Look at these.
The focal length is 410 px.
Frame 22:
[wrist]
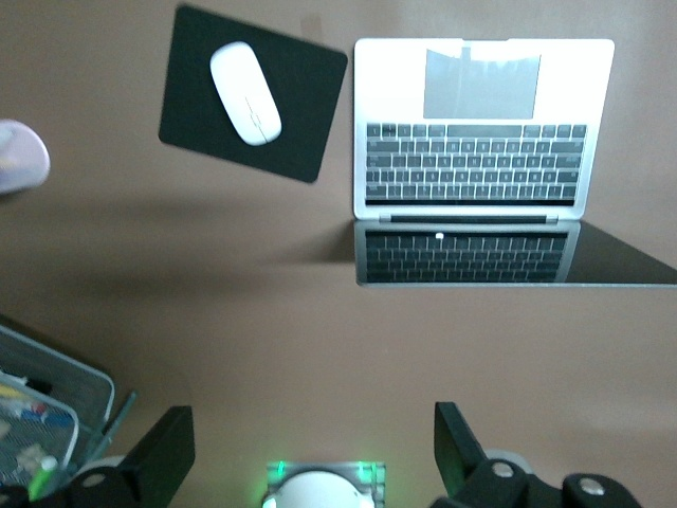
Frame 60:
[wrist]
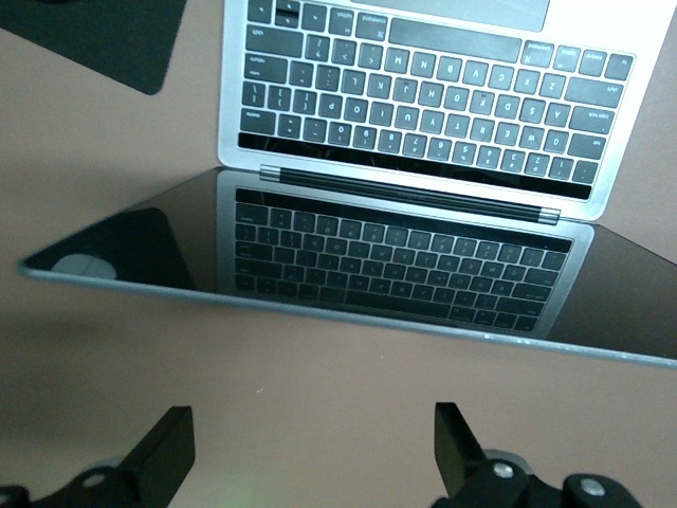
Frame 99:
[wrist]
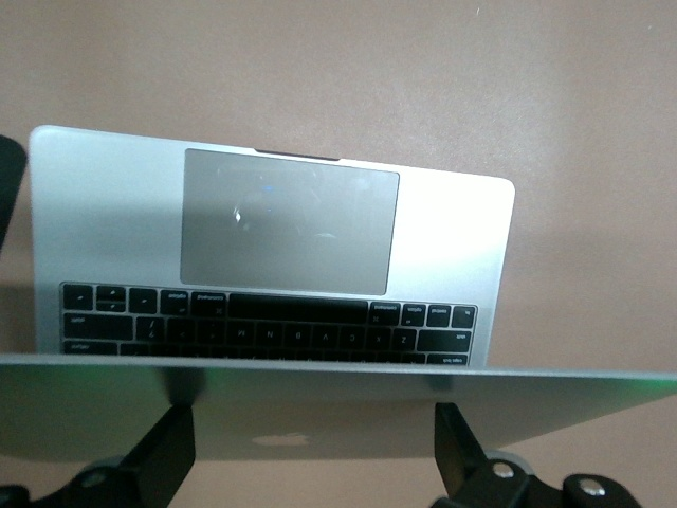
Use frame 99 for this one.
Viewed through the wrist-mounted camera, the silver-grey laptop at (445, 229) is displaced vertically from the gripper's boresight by 72 mm up.
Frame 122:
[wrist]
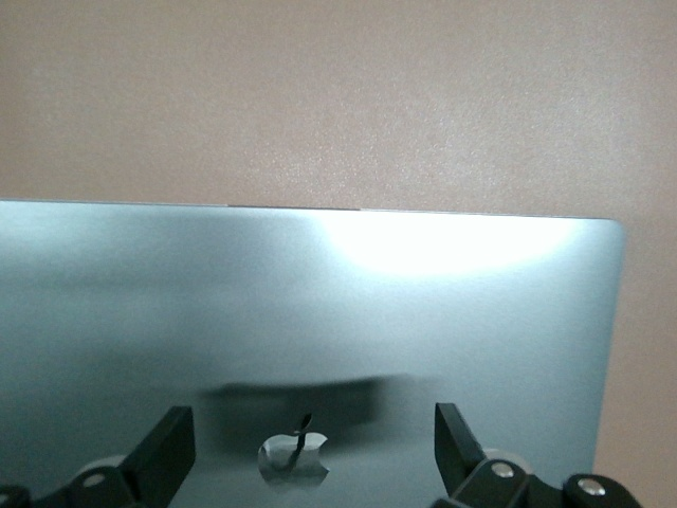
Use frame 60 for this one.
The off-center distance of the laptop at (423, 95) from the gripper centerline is 69 mm right.
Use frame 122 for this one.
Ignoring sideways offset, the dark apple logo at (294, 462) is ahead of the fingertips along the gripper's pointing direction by 16 mm.
